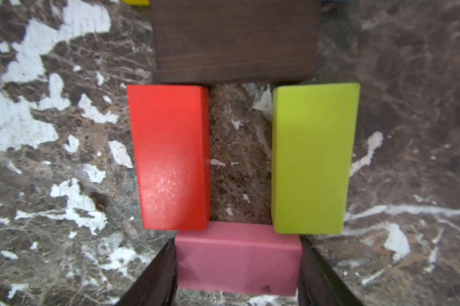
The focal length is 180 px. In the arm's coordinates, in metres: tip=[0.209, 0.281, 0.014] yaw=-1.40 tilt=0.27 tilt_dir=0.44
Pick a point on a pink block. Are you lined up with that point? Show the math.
Pink block: pixel (237, 251)
Where the gripper would land: (237, 248)
Offset right in the image: about 0.001 m
Offset up in the image: about 0.007 m
Image right, in the arm's axes = (cos(yaw), sin(yaw)) = (cos(-1.40), sin(-1.40)) = (0.170, -0.985)
Image up, in the arm's axes = (-sin(yaw), cos(yaw)) = (0.985, 0.170)
Move = offset right * image right + offset up * image up = 0.001 * (0.170, -0.985) + 0.007 * (0.985, 0.170) = (0.007, 0.000) m
Goal = tip + move = (0.209, 0.281) + (0.007, 0.000) = (0.216, 0.281) m
Length of the move = sqrt(0.007^2 + 0.000^2) = 0.007 m
Lined up (within 0.02 m)? 0.007 < 0.02, so yes
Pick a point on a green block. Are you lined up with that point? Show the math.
Green block: pixel (312, 157)
Where the gripper would land: (237, 248)
Offset right in the image: about 0.031 m
Offset up in the image: about 0.050 m
Image right, in the arm's axes = (cos(yaw), sin(yaw)) = (cos(-1.40), sin(-1.40)) = (0.170, -0.985)
Image up, in the arm's axes = (-sin(yaw), cos(yaw)) = (0.985, 0.170)
Move = offset right * image right + offset up * image up = 0.031 * (0.170, -0.985) + 0.050 * (0.985, 0.170) = (0.055, -0.022) m
Goal = tip + move = (0.209, 0.281) + (0.055, -0.022) = (0.264, 0.259) m
Length of the move = sqrt(0.055^2 + (-0.022)^2) = 0.059 m
Lined up (within 0.02 m)? 0.059 >= 0.02, so no
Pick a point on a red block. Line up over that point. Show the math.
Red block: pixel (170, 157)
Where the gripper would land: (237, 248)
Offset right in the image: about -0.027 m
Offset up in the image: about 0.048 m
Image right, in the arm's axes = (cos(yaw), sin(yaw)) = (cos(-1.40), sin(-1.40)) = (0.170, -0.985)
Image up, in the arm's axes = (-sin(yaw), cos(yaw)) = (0.985, 0.170)
Move = offset right * image right + offset up * image up = -0.027 * (0.170, -0.985) + 0.048 * (0.985, 0.170) = (0.043, 0.035) m
Goal = tip + move = (0.209, 0.281) + (0.043, 0.035) = (0.252, 0.316) m
Length of the move = sqrt(0.043^2 + 0.035^2) = 0.055 m
Lined up to begin with (within 0.02 m)? 0.055 >= 0.02, so no
